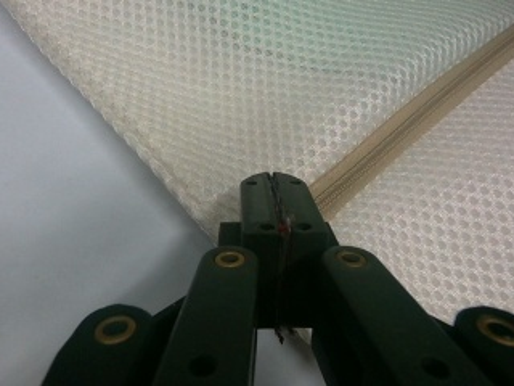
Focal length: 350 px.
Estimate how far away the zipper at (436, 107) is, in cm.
12.7
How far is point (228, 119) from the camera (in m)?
0.12
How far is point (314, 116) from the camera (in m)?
0.12
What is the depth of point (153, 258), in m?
0.11
